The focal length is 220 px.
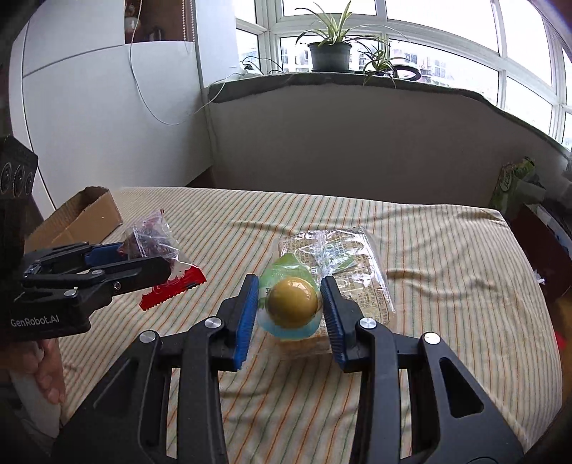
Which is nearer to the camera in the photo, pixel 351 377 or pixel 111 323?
pixel 351 377

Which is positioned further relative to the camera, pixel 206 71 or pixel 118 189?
pixel 206 71

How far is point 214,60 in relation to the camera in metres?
0.646

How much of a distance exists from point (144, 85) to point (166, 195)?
1.256 feet

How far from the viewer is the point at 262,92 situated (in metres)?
0.601

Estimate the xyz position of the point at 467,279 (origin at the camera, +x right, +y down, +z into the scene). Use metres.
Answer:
(0.187, 0.056, 0.168)

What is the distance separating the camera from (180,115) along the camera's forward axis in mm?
593

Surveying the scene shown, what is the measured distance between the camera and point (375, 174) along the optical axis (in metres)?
0.646

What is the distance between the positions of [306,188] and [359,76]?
41.5cm

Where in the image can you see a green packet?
(515, 186)

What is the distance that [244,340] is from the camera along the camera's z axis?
6.9 centimetres

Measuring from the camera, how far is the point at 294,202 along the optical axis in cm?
30.1

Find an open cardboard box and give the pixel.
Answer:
[82, 217]

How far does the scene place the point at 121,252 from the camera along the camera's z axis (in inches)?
5.34

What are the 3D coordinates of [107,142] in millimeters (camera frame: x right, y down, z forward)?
(-437, -203, 373)

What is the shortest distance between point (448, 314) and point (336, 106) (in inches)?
23.48

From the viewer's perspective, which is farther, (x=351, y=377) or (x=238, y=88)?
(x=238, y=88)

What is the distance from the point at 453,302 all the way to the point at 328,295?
15.6 centimetres

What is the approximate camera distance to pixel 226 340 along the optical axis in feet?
0.214
